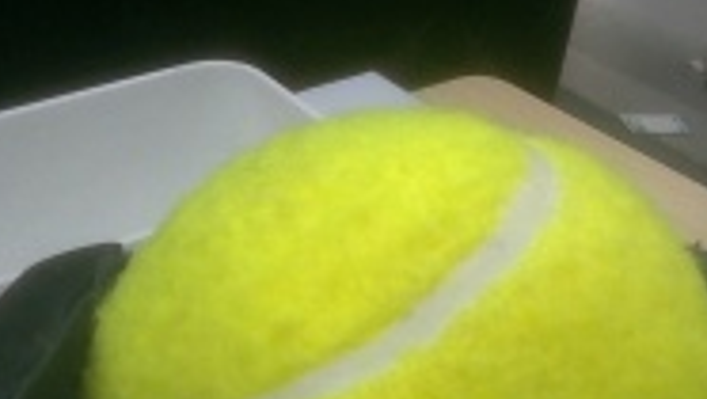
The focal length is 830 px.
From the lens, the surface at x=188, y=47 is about 126 cm away.
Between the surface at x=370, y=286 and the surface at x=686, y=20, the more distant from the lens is the surface at x=686, y=20.
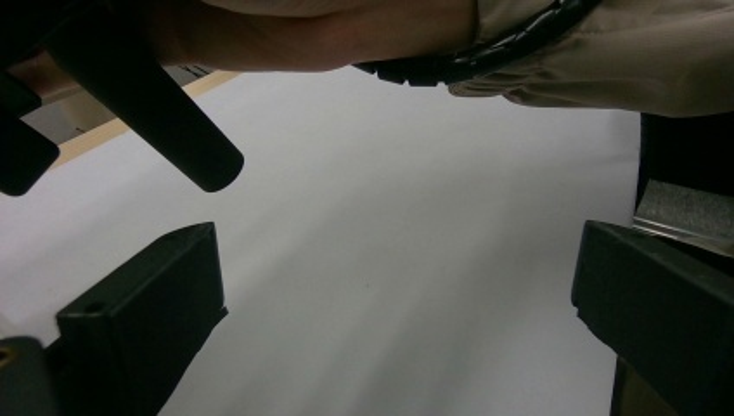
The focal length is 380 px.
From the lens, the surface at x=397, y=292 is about 25 cm away.
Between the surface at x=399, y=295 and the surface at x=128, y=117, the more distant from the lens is the surface at x=399, y=295.
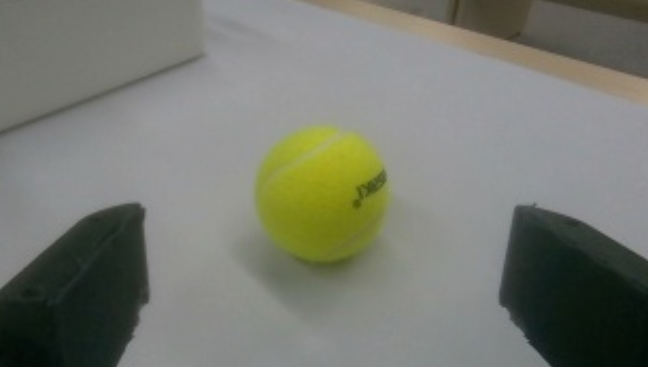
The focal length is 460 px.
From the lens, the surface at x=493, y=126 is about 35 cm away.
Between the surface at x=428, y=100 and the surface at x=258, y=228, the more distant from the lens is the surface at x=428, y=100.
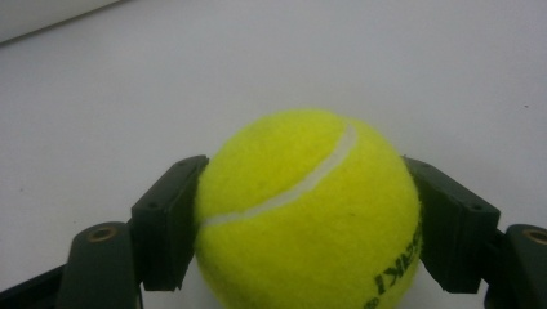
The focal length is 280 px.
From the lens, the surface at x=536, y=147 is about 15 cm away.
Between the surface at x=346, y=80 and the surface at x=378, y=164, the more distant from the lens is the surface at x=346, y=80.
